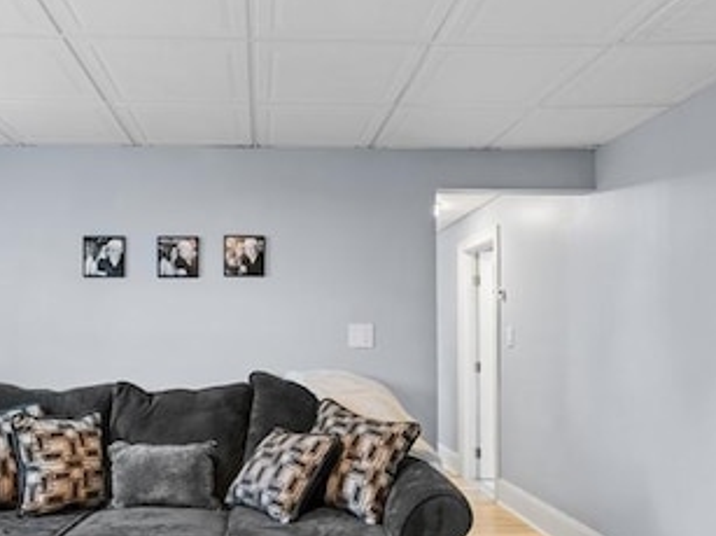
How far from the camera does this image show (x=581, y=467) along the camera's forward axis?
453cm

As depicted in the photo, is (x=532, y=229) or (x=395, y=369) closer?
(x=395, y=369)

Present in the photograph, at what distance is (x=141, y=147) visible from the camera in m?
4.17

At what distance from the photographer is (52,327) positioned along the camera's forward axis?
405 centimetres

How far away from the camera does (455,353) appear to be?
7.43m

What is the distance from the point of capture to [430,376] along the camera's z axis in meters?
4.33

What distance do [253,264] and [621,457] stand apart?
2159mm

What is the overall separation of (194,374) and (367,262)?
1.12m

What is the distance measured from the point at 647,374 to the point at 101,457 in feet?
8.56

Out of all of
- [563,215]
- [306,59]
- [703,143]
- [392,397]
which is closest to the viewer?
[306,59]

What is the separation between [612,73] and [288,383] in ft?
6.46

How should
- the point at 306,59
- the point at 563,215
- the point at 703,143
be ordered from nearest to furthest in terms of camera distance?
the point at 306,59 → the point at 703,143 → the point at 563,215

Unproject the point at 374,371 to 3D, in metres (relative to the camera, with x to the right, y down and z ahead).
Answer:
(0.08, 0.57, 4.28)

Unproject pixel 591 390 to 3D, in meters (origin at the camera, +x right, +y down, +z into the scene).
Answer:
(1.28, 0.69, 4.47)

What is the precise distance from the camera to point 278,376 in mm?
4103

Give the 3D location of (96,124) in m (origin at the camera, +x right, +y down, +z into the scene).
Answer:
(-1.27, -0.69, 3.74)

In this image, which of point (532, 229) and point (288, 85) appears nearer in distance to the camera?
point (288, 85)

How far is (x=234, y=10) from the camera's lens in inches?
98.2

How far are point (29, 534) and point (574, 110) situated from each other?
2.99 meters

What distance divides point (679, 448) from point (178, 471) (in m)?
2.23

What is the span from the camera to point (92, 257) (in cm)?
410

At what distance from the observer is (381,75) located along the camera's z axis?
3153mm

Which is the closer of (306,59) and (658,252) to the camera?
(306,59)
